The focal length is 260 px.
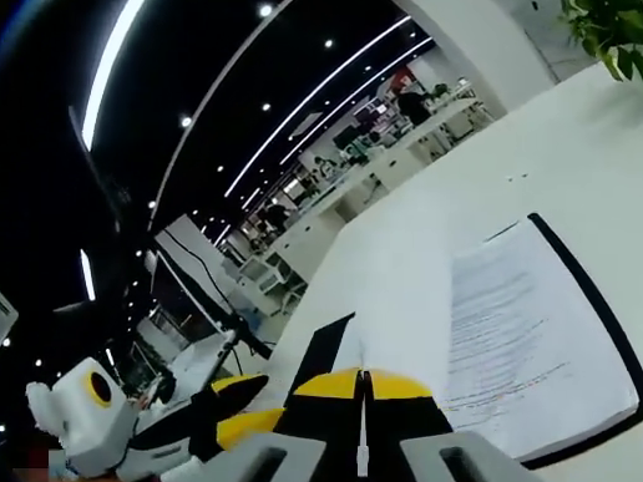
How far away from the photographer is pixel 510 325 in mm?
195

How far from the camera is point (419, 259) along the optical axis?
46.5 centimetres

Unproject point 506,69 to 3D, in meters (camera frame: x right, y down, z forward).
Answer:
(1.677, -1.727, 1.655)

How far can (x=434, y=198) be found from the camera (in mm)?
651

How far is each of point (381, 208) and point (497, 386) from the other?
867 millimetres

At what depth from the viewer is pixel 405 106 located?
3.903 meters

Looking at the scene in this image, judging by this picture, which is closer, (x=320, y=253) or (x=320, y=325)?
(x=320, y=325)

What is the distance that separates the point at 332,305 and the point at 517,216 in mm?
443

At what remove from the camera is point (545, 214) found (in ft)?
0.880

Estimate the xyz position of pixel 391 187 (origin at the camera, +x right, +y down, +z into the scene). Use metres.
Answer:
(0.641, -0.503, 2.343)

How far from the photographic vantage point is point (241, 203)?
576.6 centimetres

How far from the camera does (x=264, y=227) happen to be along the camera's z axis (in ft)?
17.455

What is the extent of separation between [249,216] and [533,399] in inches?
228.25

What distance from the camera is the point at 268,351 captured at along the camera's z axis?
2.378ft

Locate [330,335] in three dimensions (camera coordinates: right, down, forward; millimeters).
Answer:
(15, 185, 492)

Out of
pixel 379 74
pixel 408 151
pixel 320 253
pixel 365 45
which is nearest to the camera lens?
pixel 408 151

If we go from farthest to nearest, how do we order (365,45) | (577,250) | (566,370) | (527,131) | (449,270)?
(365,45) → (527,131) → (449,270) → (577,250) → (566,370)

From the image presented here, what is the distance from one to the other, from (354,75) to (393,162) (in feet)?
15.390

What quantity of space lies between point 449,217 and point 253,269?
3.156 meters

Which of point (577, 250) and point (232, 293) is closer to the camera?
point (577, 250)

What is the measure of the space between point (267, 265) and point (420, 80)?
5.564 meters

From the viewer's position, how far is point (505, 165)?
18.71 inches

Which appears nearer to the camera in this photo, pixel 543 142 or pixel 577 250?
pixel 577 250
